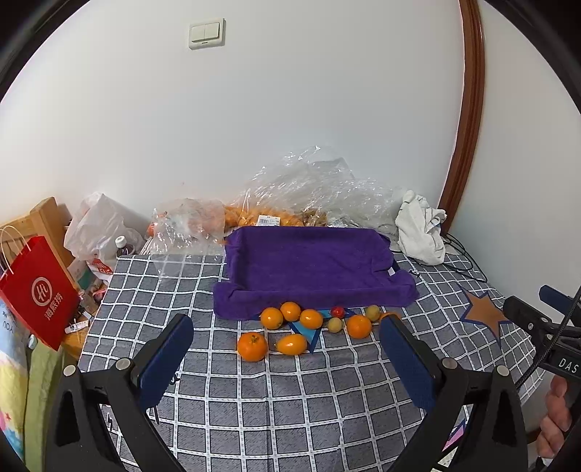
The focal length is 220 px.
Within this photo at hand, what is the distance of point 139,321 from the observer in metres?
0.31

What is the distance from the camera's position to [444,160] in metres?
0.58

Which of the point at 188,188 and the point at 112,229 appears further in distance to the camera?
the point at 188,188

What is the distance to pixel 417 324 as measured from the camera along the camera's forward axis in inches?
13.32

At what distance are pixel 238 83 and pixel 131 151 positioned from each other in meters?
0.35

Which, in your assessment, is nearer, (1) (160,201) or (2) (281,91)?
(2) (281,91)

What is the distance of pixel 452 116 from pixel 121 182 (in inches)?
42.58

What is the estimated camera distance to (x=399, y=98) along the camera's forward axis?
46.4 cm

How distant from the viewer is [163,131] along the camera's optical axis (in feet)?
1.53

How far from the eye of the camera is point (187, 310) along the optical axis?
34.2 cm

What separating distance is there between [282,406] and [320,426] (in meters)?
0.06

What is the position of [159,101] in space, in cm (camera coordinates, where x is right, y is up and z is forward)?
(-33.0, 39.0, 41.4)

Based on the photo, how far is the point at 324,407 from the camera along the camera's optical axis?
0.23 m

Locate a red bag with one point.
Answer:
(36,290)

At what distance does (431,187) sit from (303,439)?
0.79 metres

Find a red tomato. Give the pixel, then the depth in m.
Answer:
[337, 311], 0.347 m

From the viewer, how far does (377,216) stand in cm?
60.8

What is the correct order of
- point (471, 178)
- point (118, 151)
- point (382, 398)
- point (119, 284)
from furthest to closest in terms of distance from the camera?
point (471, 178)
point (118, 151)
point (119, 284)
point (382, 398)

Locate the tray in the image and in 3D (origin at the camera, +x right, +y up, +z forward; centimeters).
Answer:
(312,268), at (5.2, -3.5, 45.0)

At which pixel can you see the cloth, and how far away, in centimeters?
[326, 399], 24.0 centimeters

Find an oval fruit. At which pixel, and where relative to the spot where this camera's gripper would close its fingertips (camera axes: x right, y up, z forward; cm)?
(291, 344), offset (0.7, -9.3, 15.9)

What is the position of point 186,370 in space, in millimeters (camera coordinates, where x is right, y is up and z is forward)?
(-140, -167, 260)
